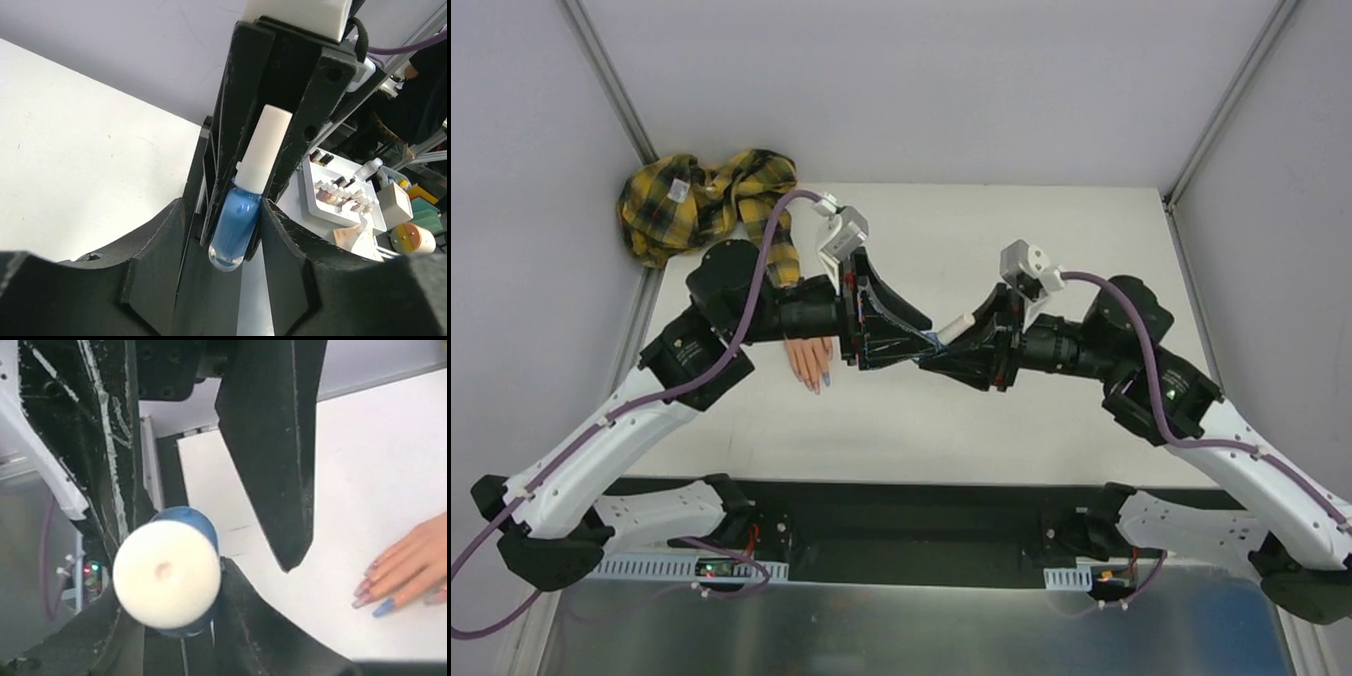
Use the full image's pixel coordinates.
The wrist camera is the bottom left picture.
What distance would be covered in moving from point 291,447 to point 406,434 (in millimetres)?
638

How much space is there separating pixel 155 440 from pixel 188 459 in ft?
0.289

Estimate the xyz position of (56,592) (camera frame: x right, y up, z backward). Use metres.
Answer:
(-0.221, -0.112, -0.645)

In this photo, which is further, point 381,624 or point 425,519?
point 425,519

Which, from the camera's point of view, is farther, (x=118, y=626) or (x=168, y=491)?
(x=168, y=491)

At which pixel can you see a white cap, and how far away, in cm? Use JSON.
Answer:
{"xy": [166, 568], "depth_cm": 10.8}

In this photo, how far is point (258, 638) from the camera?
0.292ft

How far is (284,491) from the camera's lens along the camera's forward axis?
147mm

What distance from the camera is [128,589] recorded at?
0.107m

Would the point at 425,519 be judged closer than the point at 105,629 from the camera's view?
No

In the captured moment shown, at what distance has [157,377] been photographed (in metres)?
0.175

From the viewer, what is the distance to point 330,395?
85.0 cm

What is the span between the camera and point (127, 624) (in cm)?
9.9

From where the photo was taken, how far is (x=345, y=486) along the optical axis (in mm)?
680

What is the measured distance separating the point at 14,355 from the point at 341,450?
458 mm

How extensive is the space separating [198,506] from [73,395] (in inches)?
21.78

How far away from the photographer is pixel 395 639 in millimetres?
531

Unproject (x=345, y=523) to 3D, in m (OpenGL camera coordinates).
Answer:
(0.152, -0.019, -0.640)
